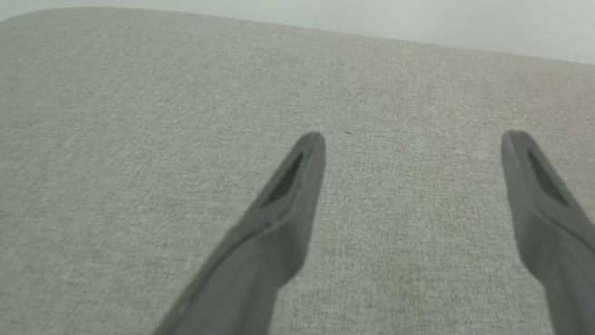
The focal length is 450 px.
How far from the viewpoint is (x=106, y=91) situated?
0.279m

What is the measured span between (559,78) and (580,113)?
64 mm

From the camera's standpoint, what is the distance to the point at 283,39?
356mm

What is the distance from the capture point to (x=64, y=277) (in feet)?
0.600

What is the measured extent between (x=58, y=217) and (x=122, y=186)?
26mm

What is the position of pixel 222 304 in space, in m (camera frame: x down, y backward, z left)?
(0.020, -0.071, 0.011)

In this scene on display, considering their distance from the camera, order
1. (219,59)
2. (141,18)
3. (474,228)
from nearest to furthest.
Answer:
1. (474,228)
2. (219,59)
3. (141,18)

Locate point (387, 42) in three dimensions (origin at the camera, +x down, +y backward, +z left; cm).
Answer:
(-10.8, -36.9, -7.6)

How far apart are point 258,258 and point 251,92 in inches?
8.20

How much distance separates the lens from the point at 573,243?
6.4cm

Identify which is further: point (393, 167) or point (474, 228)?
point (393, 167)

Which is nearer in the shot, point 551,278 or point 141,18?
point 551,278

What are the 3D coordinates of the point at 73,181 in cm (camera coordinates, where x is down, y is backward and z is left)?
(0.6, -22.0, 9.7)

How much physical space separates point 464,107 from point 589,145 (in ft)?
0.262

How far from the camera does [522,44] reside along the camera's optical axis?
505 mm

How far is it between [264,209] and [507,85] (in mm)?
267

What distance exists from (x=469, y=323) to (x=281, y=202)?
0.357 ft

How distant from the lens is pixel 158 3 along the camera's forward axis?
55.9 centimetres

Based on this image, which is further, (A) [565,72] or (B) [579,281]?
(A) [565,72]

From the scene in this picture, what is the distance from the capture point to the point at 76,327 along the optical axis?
0.554 feet

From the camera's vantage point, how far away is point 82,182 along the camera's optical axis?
0.721ft

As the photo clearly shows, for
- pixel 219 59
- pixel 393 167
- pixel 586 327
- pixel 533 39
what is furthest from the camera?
pixel 533 39

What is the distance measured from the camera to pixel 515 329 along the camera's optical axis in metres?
0.153
